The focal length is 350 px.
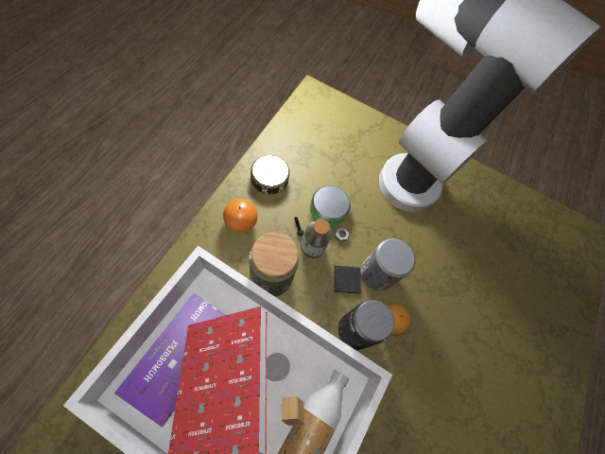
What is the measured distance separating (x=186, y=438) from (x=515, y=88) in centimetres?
70.6

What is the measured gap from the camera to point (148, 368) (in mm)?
561

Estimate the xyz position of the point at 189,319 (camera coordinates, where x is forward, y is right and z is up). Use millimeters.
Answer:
(600, -193, -157)

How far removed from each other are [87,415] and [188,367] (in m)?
0.152

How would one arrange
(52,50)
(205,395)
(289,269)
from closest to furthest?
1. (205,395)
2. (289,269)
3. (52,50)

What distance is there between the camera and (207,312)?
0.611 m

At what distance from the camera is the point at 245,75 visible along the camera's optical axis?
6.680 feet

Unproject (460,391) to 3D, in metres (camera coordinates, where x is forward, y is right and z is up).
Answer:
(0.658, 0.296, -0.307)

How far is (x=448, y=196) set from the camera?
83.7cm

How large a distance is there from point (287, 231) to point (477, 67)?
45.2cm

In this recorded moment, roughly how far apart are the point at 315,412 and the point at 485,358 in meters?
0.365

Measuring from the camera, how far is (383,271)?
24.63 inches

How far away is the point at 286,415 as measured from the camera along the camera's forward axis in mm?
534

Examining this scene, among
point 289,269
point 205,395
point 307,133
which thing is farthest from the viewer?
point 307,133

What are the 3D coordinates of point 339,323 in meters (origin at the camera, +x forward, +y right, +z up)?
(0.662, 0.070, -0.183)

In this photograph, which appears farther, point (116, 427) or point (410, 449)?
point (410, 449)

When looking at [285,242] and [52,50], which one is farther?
[52,50]

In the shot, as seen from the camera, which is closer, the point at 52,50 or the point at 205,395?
the point at 205,395

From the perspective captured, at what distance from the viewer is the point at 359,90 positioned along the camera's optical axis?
2.105m

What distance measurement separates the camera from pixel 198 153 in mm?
1778

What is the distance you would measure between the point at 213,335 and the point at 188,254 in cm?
20.7

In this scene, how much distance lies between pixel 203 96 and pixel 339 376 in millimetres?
1758

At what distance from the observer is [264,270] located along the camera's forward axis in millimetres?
565
